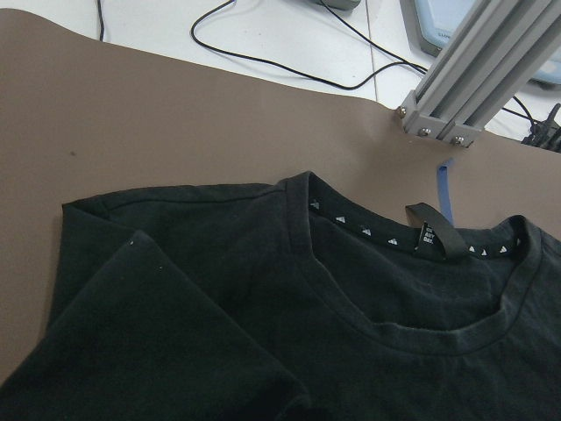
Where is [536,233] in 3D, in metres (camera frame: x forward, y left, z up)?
(0.318, -0.199, -0.016)

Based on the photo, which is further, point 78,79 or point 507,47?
point 78,79

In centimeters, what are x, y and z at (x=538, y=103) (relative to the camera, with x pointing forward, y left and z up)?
(64.4, -40.9, 17.3)

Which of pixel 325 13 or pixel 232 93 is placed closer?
pixel 232 93

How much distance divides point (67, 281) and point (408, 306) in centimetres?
20.6

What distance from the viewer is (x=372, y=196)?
31.5cm

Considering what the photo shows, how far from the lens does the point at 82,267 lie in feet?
0.742

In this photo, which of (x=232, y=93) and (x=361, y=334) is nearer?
(x=361, y=334)

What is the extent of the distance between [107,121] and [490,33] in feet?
0.893

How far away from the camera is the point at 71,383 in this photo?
0.195m

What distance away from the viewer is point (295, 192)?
28.1 cm

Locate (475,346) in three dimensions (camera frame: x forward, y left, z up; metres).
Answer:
(0.260, -0.124, -0.086)

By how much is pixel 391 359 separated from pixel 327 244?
81mm

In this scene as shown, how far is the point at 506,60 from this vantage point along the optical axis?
291 millimetres

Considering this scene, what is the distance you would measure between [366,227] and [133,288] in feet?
0.530

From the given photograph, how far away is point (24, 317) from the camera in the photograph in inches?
8.34

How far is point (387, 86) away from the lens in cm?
57.5

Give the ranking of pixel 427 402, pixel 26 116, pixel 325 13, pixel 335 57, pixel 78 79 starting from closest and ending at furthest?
1. pixel 427 402
2. pixel 26 116
3. pixel 78 79
4. pixel 335 57
5. pixel 325 13

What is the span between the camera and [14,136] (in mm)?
267

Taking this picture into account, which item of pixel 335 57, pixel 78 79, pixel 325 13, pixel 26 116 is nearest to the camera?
pixel 26 116

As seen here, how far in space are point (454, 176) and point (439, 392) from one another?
0.594 feet

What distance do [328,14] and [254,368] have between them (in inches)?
22.59

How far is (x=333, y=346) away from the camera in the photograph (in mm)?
239
